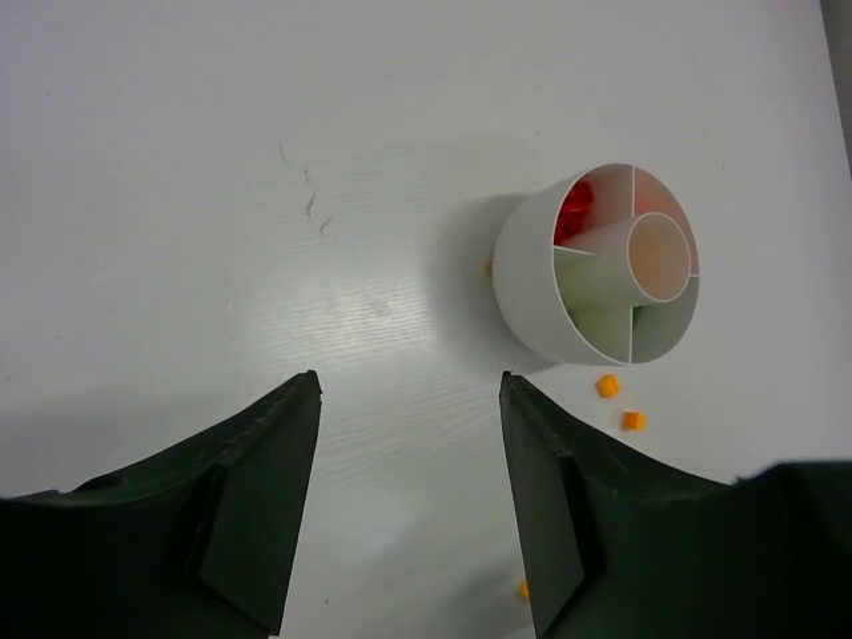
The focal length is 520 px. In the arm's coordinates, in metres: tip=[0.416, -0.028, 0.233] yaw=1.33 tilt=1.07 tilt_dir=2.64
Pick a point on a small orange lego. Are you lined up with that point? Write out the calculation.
Small orange lego: pixel (607, 385)
Where the gripper would land if lowered straight down: (279, 390)
Gap right in the image ≈ 0.288 m
Gap up in the image ≈ 0.004 m
Image right, in the arm's axes = (cos(yaw), sin(yaw)) = (cos(1.33), sin(1.33)) = (0.238, 0.971)
Image up, in the arm's axes = (-sin(yaw), cos(yaw)) = (-0.971, 0.238)
Move = gap right * image right + gap up * image up = 0.288 * (0.238, 0.971) + 0.004 * (-0.971, 0.238) = (0.065, 0.281) m
Goal = tip + move = (0.416, -0.028) + (0.065, 0.281) = (0.481, 0.253) m
Length of the move = sqrt(0.065^2 + 0.281^2) = 0.288 m
Lined up (within 0.02 m)? 0.288 >= 0.02, so no
